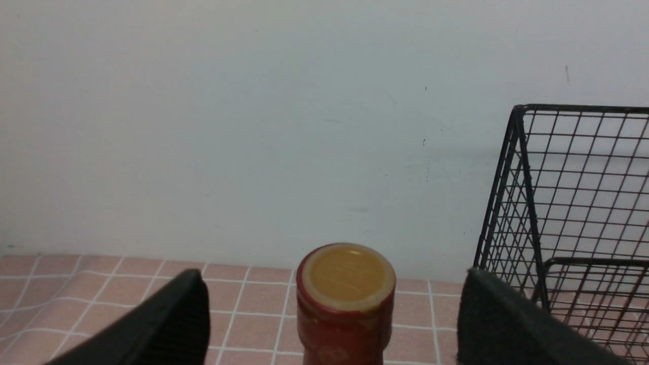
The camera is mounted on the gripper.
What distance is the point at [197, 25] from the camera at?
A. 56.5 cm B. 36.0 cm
B.
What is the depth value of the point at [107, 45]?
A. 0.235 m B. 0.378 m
B.
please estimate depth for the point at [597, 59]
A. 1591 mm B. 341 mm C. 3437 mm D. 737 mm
B.
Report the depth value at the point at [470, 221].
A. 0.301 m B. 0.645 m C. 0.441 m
C.
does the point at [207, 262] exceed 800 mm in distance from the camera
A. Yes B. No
B.
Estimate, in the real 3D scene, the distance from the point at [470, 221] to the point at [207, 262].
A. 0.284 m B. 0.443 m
A.
